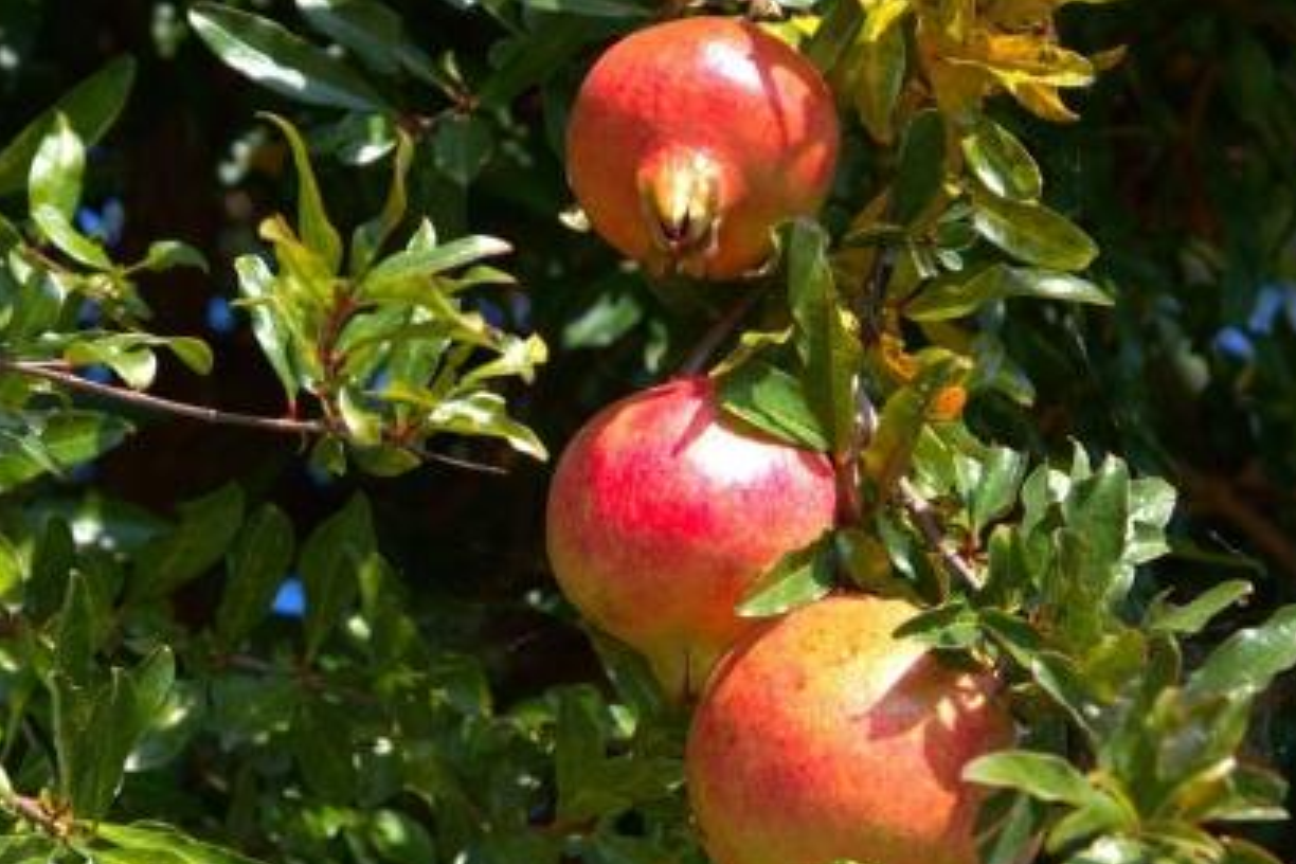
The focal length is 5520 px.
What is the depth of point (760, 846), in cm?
138.7
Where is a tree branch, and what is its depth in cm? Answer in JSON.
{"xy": [173, 405], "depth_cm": 155.1}
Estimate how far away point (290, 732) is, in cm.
177.0
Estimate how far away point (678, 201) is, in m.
1.495
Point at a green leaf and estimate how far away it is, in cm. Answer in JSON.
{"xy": [821, 335], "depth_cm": 145.2}
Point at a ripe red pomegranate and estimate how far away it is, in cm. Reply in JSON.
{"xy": [849, 776], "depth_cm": 137.2}
